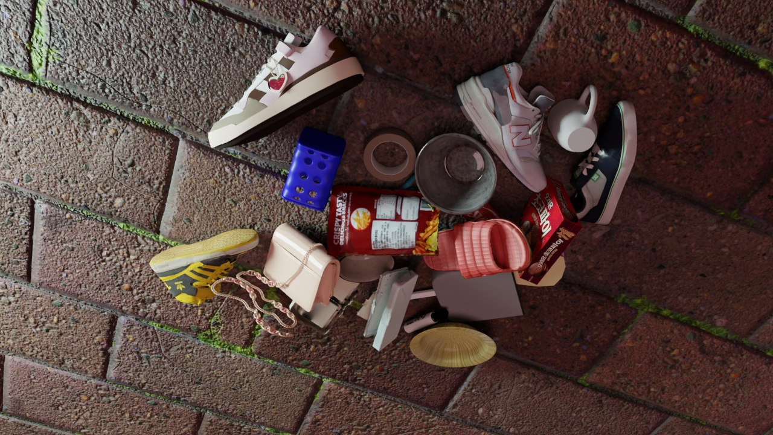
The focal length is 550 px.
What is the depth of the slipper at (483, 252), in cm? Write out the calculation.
Opposite edges: (423, 257), (527, 242)
True size parallel to the image plane ≈ 19.1 cm
Apparent size = √((527 - 423)² + (257 - 242)²) = 105 px
Depth = focal length · true size / apparent size = 550 · 19.1 / 105 = 100.0 cm
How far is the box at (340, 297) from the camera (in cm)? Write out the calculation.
Opposite edges: (307, 325), (378, 256)
True size parallel to the image plane ≈ 20.8 cm
Apparent size = √((378 - 307)² + (325 - 256)²) = 99 px
Depth = focal length · true size / apparent size = 550 · 20.8 / 99 = 115.6 cm
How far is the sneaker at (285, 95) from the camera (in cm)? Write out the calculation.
Opposite edges: (208, 142), (358, 59)
True size parallel to the image plane ≈ 28.1 cm
Apparent size = √((358 - 208)² + (142 - 59)²) = 171 px
Depth = focal length · true size / apparent size = 550 · 28.1 / 171 = 90.4 cm
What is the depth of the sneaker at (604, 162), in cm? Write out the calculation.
Opposite edges: (629, 102), (582, 221)
True size parallel to the image plane ≈ 22.1 cm
Apparent size = √((629 - 582)² + (221 - 102)²) = 128 px
Depth = focal length · true size / apparent size = 550 · 22.1 / 128 = 95.0 cm
